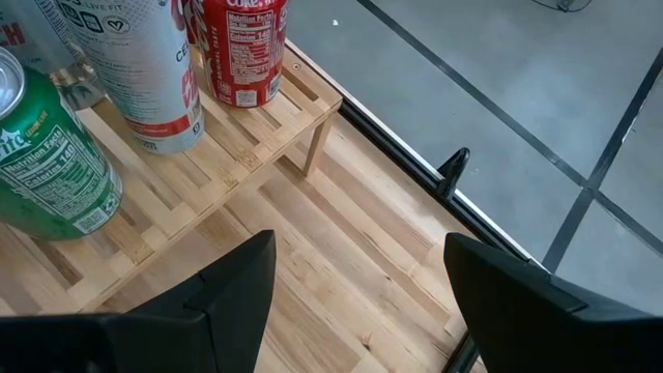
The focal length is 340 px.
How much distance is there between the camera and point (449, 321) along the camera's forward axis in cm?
44.5

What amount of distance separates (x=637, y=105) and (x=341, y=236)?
2688 millimetres

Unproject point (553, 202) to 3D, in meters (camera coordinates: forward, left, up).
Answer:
(1.713, -1.112, -0.083)

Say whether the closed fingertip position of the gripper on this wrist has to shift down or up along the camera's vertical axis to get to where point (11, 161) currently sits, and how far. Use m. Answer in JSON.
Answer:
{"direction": "up", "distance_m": 0.030}

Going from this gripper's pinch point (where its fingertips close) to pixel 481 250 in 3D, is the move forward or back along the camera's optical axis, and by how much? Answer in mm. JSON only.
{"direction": "back", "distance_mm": 20}

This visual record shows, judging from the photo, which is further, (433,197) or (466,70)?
(466,70)

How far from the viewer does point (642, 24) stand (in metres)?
2.590

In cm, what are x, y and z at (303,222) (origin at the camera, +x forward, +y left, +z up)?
(45.6, 4.7, -4.9)

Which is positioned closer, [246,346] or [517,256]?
[246,346]

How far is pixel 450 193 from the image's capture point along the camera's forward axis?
0.494 meters

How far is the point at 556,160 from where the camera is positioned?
1832 mm

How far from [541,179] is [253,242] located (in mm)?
1986

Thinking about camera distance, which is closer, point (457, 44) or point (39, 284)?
point (39, 284)

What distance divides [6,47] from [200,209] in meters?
0.151

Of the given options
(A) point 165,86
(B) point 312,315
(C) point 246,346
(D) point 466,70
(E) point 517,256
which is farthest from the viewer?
(D) point 466,70

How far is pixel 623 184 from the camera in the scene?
1874mm

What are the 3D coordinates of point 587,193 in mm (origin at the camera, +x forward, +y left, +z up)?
(1790, -1348, -37)

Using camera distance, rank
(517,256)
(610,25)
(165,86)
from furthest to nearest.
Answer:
(610,25), (517,256), (165,86)

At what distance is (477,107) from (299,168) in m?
1.644

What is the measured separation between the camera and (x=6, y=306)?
0.702ft

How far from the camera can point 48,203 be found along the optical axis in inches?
7.18

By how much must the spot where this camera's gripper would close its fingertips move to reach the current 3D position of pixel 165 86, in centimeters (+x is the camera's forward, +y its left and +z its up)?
(9.8, 11.8, 8.1)

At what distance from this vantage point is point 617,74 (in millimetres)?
2276

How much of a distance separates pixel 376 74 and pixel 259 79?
5.288 ft

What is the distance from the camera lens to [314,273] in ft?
1.416

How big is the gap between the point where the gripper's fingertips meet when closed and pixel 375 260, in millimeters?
359

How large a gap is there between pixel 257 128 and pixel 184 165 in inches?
2.75
